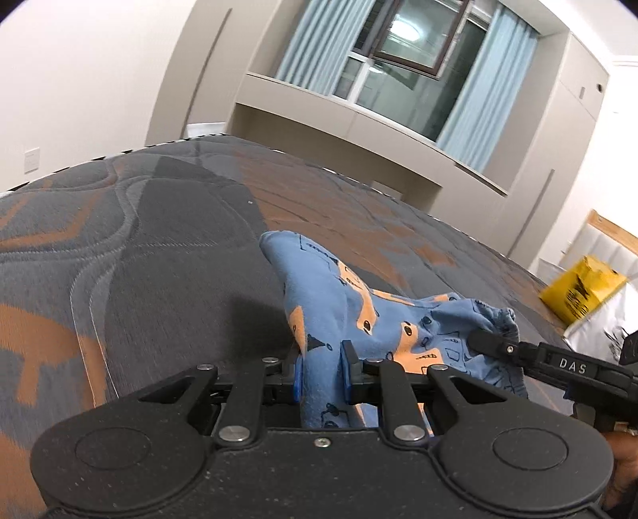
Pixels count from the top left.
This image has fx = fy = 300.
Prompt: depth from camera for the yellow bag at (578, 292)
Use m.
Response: About 0.720 m.

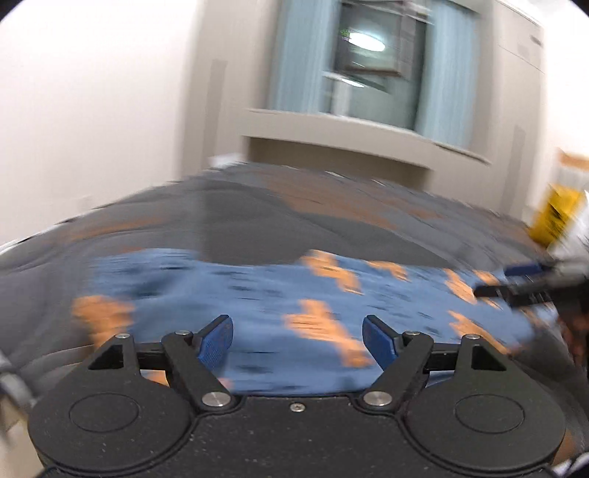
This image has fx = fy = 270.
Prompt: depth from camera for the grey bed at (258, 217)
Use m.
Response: About 0.511 m.

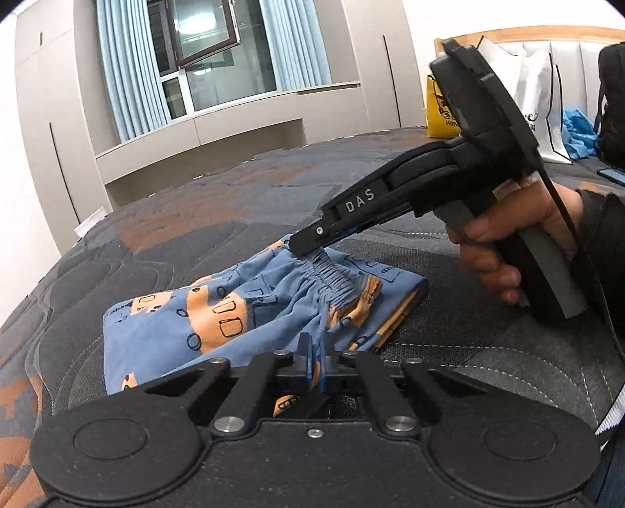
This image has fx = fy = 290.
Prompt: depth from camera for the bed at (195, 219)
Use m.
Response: About 0.576 m.

